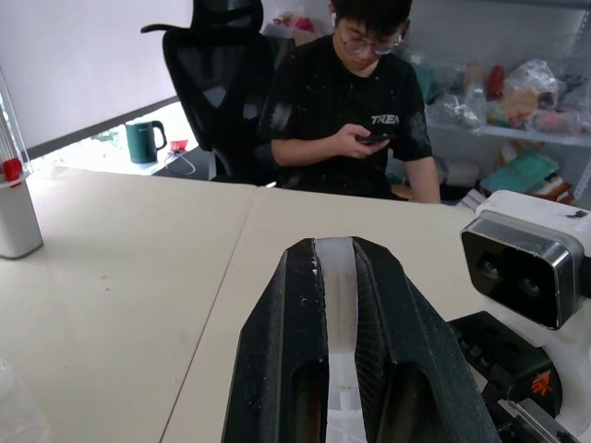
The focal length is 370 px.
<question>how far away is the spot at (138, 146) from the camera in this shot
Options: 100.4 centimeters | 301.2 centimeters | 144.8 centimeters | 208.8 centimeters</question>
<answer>144.8 centimeters</answer>
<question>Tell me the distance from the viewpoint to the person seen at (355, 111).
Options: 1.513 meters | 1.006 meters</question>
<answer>1.006 meters</answer>
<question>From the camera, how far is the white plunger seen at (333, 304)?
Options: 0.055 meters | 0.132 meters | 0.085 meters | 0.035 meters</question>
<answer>0.085 meters</answer>
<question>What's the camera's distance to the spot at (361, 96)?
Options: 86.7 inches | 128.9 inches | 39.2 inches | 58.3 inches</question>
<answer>39.2 inches</answer>
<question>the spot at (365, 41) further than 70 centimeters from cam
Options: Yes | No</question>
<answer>Yes</answer>
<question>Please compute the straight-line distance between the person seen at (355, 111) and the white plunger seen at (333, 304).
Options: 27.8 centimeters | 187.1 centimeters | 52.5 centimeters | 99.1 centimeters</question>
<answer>99.1 centimeters</answer>
